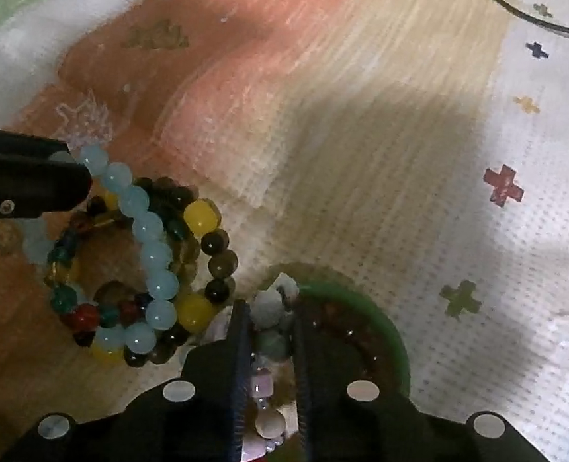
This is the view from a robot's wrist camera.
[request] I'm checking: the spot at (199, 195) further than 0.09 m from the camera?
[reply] yes
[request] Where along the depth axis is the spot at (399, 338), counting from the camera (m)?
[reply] Close to 0.140 m.
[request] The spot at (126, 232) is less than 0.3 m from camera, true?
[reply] yes
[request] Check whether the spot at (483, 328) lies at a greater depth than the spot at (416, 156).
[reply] no
